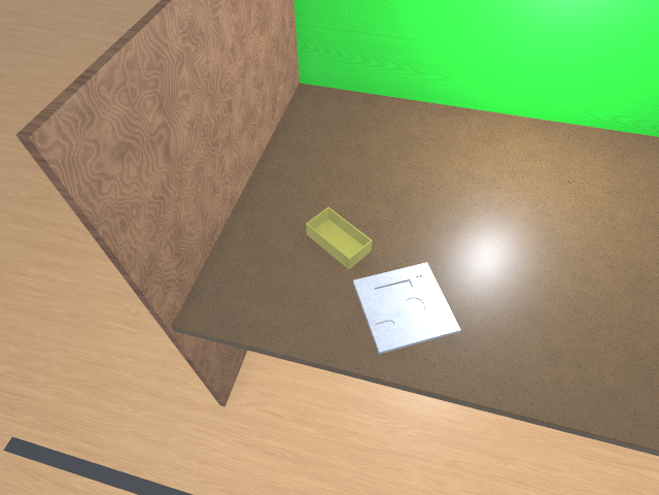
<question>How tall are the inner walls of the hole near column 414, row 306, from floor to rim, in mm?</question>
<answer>4</answer>
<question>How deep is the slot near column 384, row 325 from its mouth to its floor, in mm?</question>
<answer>5</answer>
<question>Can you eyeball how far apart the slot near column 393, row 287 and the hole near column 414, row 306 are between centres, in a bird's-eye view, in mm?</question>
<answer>72</answer>
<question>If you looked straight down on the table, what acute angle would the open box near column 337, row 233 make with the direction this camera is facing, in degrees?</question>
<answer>44</answer>
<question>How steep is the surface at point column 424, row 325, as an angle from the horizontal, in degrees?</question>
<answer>0</answer>
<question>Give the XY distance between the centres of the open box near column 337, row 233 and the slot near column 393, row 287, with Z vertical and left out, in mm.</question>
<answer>203</answer>
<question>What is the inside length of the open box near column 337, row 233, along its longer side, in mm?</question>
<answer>158</answer>
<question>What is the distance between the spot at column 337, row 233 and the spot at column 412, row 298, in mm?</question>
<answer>280</answer>
